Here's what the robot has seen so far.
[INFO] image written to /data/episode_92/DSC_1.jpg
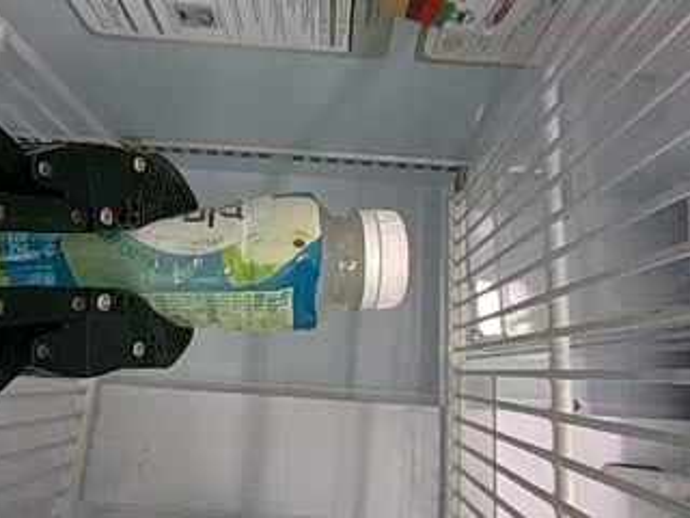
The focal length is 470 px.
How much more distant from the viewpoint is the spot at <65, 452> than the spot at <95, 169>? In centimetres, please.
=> 20.2 centimetres
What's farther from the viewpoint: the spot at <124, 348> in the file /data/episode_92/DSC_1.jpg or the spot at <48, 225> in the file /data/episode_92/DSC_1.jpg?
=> the spot at <124, 348> in the file /data/episode_92/DSC_1.jpg
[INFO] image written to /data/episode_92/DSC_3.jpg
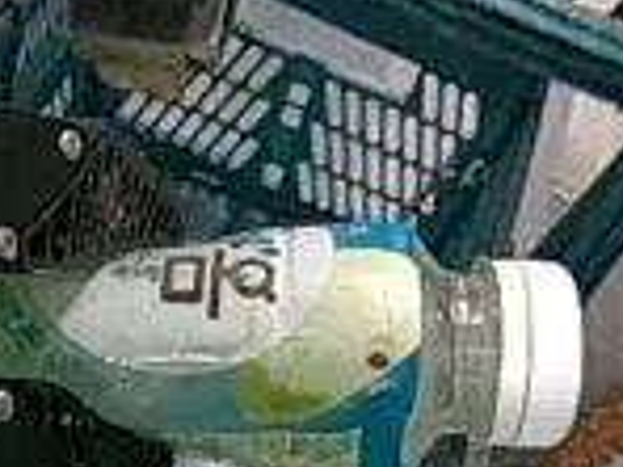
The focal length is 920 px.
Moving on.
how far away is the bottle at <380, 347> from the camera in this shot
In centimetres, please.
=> 15.1 centimetres
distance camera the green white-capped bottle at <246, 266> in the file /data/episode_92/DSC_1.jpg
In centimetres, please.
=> 13.7 centimetres
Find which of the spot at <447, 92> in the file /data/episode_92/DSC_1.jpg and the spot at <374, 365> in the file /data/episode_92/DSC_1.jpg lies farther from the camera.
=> the spot at <374, 365> in the file /data/episode_92/DSC_1.jpg
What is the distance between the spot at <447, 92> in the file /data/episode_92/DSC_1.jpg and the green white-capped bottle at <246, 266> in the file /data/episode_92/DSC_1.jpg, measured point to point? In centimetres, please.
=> 20.3 centimetres
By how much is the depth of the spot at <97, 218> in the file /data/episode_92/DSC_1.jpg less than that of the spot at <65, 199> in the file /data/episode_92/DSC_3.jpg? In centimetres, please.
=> 4.4 centimetres
